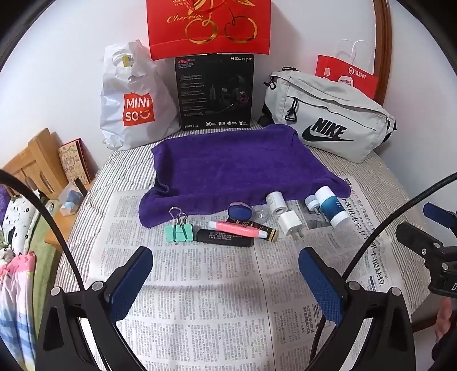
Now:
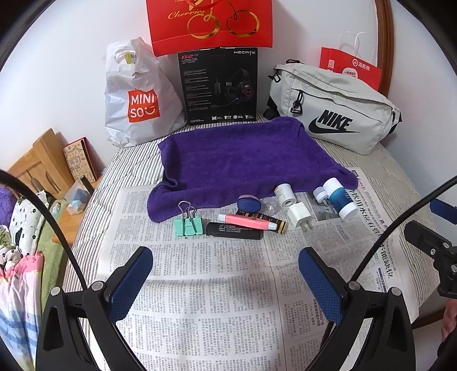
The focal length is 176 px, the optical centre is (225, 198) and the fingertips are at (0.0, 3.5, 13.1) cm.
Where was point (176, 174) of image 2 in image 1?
[168, 180]
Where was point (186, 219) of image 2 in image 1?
[177, 225]
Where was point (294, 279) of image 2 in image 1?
[283, 288]
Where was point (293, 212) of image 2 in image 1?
[284, 220]
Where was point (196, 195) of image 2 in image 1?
[187, 201]
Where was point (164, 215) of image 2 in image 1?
[155, 220]
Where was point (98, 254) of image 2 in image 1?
[89, 257]
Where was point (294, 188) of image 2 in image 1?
[286, 196]
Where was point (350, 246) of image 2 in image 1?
[340, 254]
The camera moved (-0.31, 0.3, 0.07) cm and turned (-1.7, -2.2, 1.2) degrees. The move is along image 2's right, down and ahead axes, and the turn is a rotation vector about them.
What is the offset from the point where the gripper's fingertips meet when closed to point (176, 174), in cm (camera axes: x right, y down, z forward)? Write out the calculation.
In image 1: (168, 180)
Lens distortion: small
Corrected for the turn = (168, 180) rotated by (1.7, 2.2, -1.2) degrees = (175, 176)
Disparity in y = 176 - 174 = 2 px, too small to triangulate
Estimated depth ≈ 33.1 cm
Right of the camera ≈ -9.7 cm
Down from the camera ≈ -4.6 cm
Offset = (right, down, depth) - fingertips = (-9.7, -4.6, 33.1) - (0.0, 3.5, 13.1) = (-9.7, -8.1, 20.0) cm
Would the fingertips close on that exact spot? no
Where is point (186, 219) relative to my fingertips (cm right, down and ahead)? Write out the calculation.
In image 1: (177, 225)
Lens distortion: small
Corrected for the turn = (177, 225) rotated by (1.7, 2.2, -1.2) degrees = (185, 220)
Disparity in x = 185 - 186 = -1 px, too small to triangulate
Estimated depth ≈ 25.3 cm
Right of the camera ≈ -5.8 cm
Down from the camera ≈ 3.2 cm
Offset = (right, down, depth) - fingertips = (-5.8, 3.2, 25.3) - (0.0, 3.5, 13.1) = (-5.8, -0.3, 12.2) cm
Would the fingertips close on that exact spot? no
